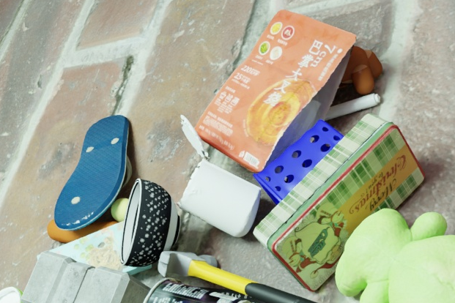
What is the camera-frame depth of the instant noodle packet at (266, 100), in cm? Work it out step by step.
Edges: (329, 24), (230, 158)
Real size parallel to the image plane ~ 23.3 cm
Apparent size = sqrt((329 - 230)**2 + (158 - 24)**2) = 167 px
Focal length ~ 670 px
Distance from the camera = focal length * real size / apparent size = 670 * 23.3 / 167 = 93.5 cm
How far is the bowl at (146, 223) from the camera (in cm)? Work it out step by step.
Edges: (151, 181), (138, 266)
Real size parallel to the image plane ~ 11.9 cm
Apparent size = sqrt((151 - 138)**2 + (266 - 181)**2) = 86 px
Distance from the camera = focal length * real size / apparent size = 670 * 11.9 / 86 = 92.7 cm
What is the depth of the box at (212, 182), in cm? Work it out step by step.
Edges: (180, 118), (260, 195)
Real size parallel to the image plane ~ 15.3 cm
Apparent size = sqrt((260 - 180)**2 + (195 - 118)**2) = 111 px
Distance from the camera = focal length * real size / apparent size = 670 * 15.3 / 111 = 92.4 cm
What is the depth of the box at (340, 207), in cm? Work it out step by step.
Edges: (403, 136), (280, 263)
Real size parallel to the image plane ~ 21.1 cm
Apparent size = sqrt((403 - 280)**2 + (263 - 136)**2) = 177 px
Distance from the camera = focal length * real size / apparent size = 670 * 21.1 / 177 = 79.9 cm
